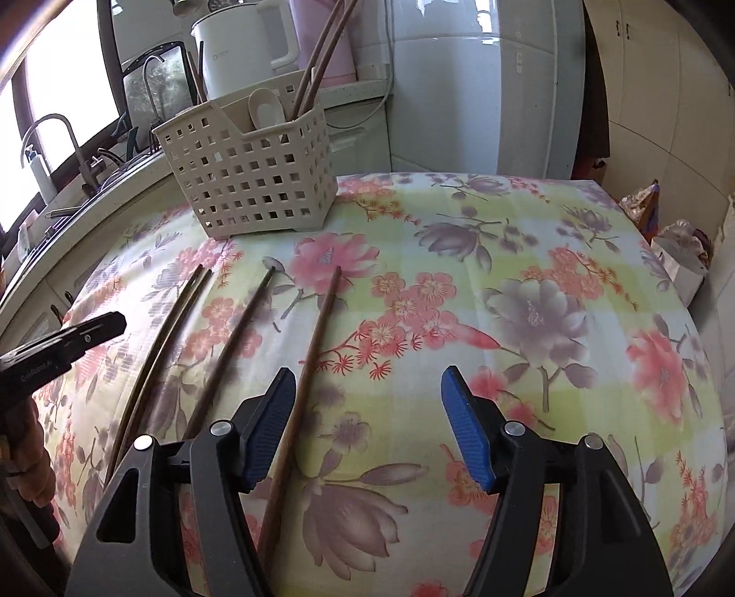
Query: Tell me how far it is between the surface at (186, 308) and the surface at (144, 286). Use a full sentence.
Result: The segment joining the surface at (186, 308) and the surface at (144, 286) has a length of 11.1 centimeters.
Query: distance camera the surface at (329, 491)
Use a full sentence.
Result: The camera sees the surface at (329, 491) at a depth of 11.9 centimeters.
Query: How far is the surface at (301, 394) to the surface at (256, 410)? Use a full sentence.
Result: The surface at (301, 394) and the surface at (256, 410) sit about 7.4 centimeters from each other.
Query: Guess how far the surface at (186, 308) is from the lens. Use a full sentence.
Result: The estimated depth of the surface at (186, 308) from the camera is 21.4 centimeters.
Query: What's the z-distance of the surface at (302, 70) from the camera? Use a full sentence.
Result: As far as I can tell, the surface at (302, 70) is 19.7 centimeters from the camera.
